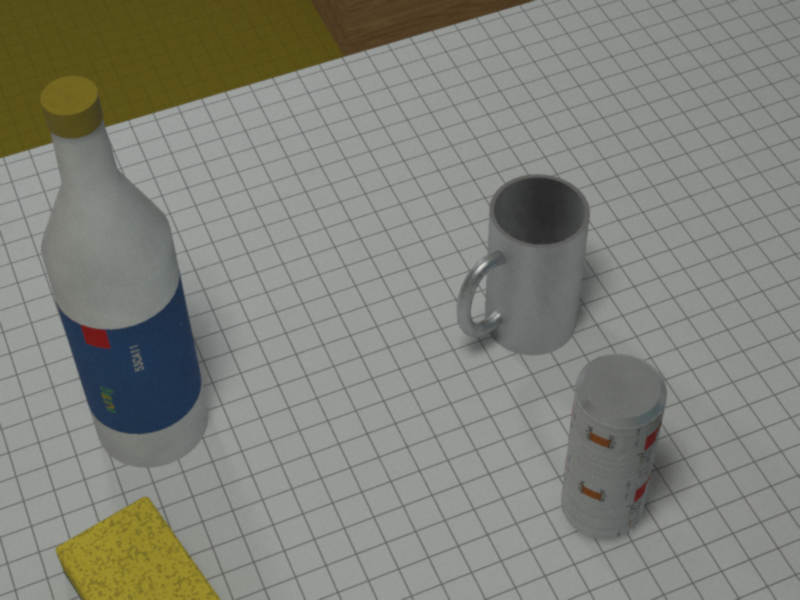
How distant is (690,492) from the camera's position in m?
0.97

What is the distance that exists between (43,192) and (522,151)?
375 millimetres

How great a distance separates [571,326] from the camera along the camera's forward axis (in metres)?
1.04

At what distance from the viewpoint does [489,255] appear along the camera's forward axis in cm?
96.9

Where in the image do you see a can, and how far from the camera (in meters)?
(612, 444), 0.860 meters

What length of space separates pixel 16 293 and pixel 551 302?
393mm

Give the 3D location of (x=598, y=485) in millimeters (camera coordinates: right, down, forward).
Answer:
(120, 112, 896)

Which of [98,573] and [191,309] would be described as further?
[191,309]

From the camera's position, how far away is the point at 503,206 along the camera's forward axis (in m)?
1.00

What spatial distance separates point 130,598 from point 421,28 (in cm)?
155.1

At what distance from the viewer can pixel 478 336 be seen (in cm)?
101.8

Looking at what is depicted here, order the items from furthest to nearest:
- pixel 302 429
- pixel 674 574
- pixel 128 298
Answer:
pixel 302 429
pixel 674 574
pixel 128 298

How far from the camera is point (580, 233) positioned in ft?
3.15

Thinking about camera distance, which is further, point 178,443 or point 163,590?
point 178,443

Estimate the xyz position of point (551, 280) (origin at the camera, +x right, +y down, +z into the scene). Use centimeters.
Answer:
(10.0, -1.3, 97.9)

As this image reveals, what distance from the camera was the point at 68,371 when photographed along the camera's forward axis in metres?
1.04

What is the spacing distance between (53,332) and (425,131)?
0.34 m

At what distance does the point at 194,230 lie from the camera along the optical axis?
1.12 metres
